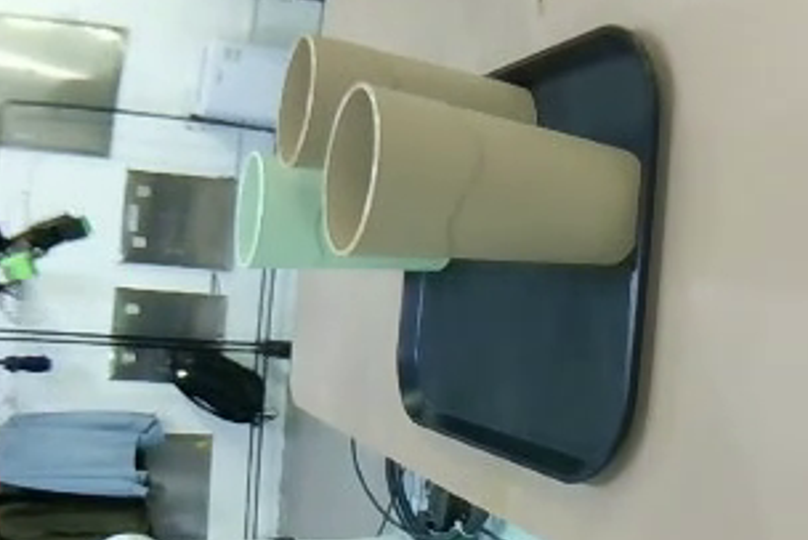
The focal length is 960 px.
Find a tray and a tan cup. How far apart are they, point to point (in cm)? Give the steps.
Tray: pixel (516, 355), depth: about 63.8 cm
Tan cup: pixel (442, 182), depth: about 44.8 cm
Difference across the image: about 9.0 cm
Depth difference = 63.8 - 44.8 = 19.0 cm
Distance = sqrt(difference across the image^2 + depth difference^2) = sqrt(9.0^2 + 19.0^2) = 21.0 cm
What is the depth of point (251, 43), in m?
4.20
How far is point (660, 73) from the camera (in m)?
0.51
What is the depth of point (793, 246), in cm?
40.9
